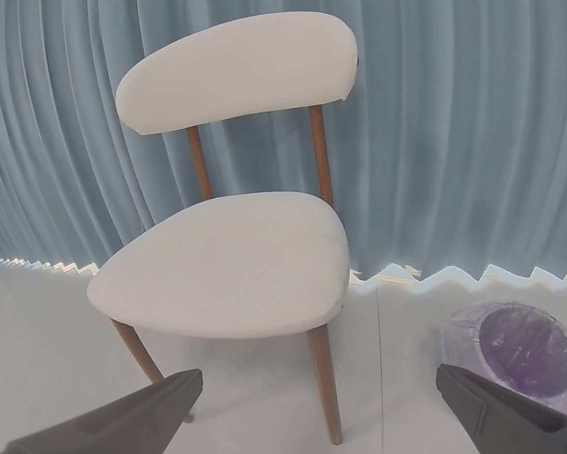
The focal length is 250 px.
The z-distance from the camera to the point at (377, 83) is 56 centimeters.
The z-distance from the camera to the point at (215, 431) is 49 centimeters.
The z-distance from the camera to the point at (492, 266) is 77 centimeters.
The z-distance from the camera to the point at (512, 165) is 52 centimeters.
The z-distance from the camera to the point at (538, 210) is 57 centimeters.
